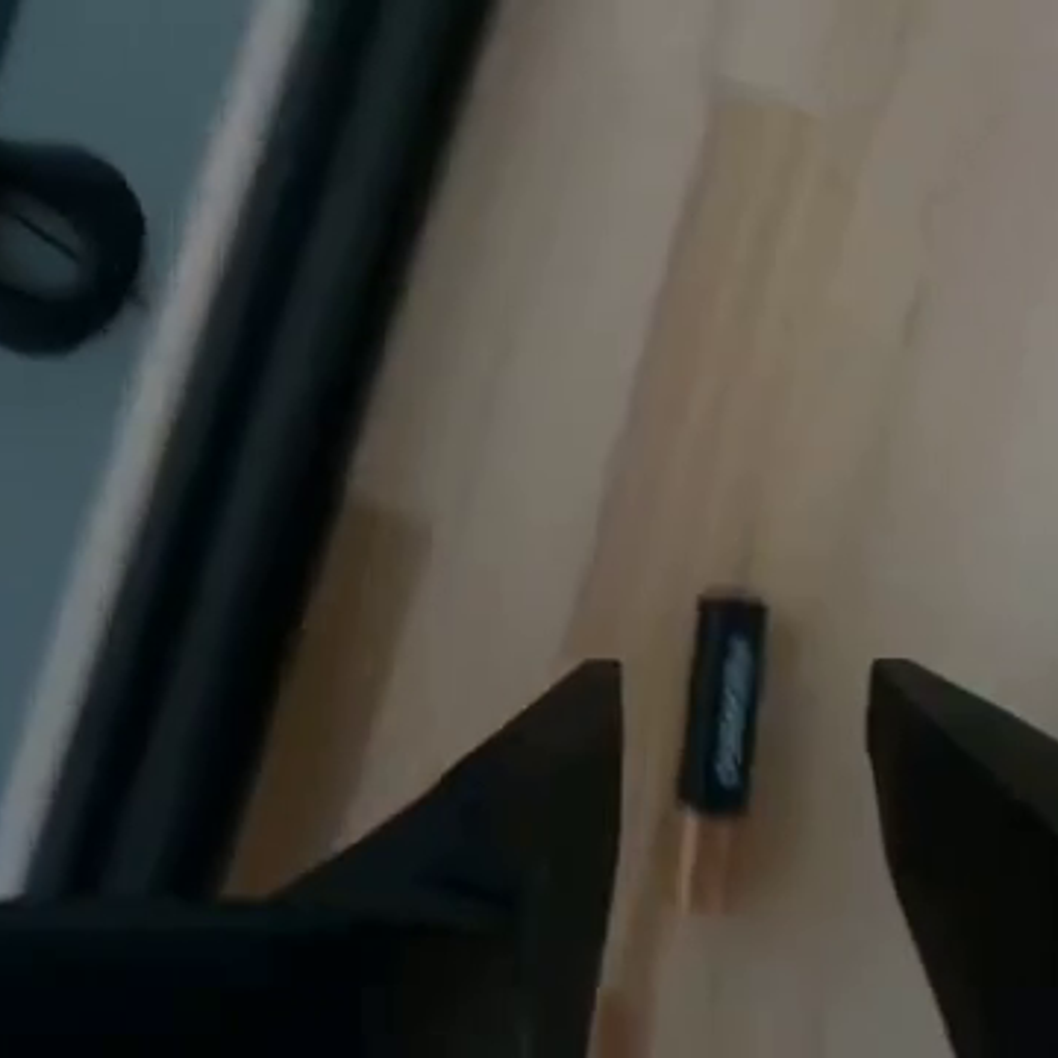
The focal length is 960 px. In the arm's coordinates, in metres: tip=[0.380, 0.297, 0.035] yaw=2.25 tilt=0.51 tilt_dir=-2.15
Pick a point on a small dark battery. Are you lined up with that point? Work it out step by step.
Small dark battery: at (733, 615)
Spot straight below the gripper: (748, 699)
Gap right in the picture: about -0.001 m
Gap up in the picture: about 0.011 m
Picture right, in the arm's axes = (cos(yaw), sin(yaw)) = (cos(2.25), sin(2.25)) = (-0.628, 0.778)
Picture up, in the arm's axes = (-sin(yaw), cos(yaw)) = (-0.778, -0.628)
Move = gap right * picture right + gap up * picture up = -0.001 * (-0.628, 0.778) + 0.011 * (-0.778, -0.628) = (-0.008, -0.008) m
Goal = tip + move = (0.380, 0.297) + (-0.008, -0.008) = (0.372, 0.289) m
Distance to move = sqrt((-0.008)^2 + (-0.008)^2) = 0.011 m
Lined up (within 0.02 m)? 0.011 < 0.02, so yes
